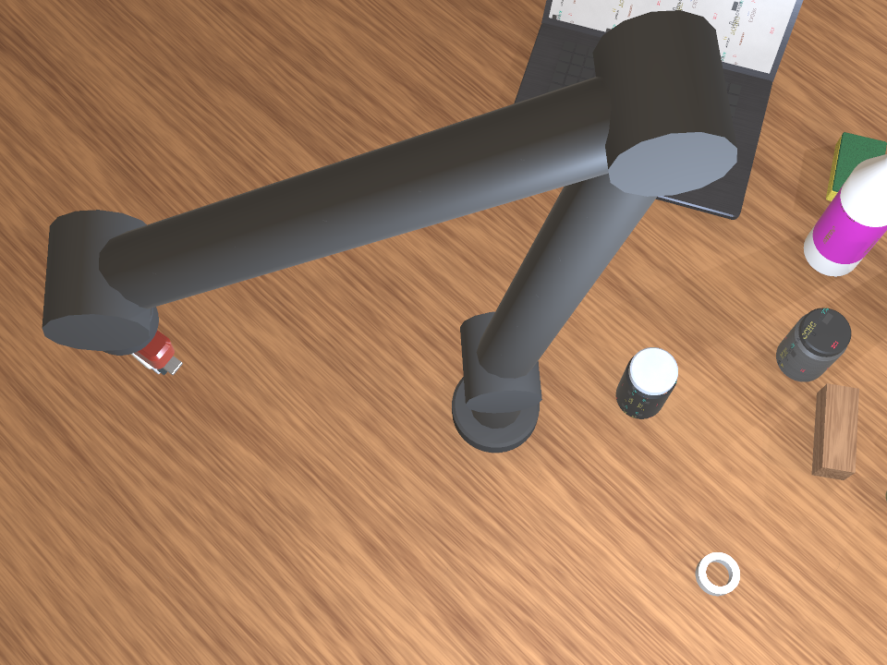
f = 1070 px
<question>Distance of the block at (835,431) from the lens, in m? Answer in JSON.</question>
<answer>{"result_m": 1.33}</answer>
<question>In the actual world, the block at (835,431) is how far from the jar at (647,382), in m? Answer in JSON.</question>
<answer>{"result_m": 0.26}</answer>
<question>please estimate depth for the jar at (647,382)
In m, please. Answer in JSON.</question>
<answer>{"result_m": 1.28}</answer>
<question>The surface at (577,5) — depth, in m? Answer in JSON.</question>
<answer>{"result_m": 1.55}</answer>
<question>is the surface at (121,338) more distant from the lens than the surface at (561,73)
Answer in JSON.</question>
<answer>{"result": false}</answer>
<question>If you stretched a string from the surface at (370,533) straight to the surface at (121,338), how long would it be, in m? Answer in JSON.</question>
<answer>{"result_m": 0.53}</answer>
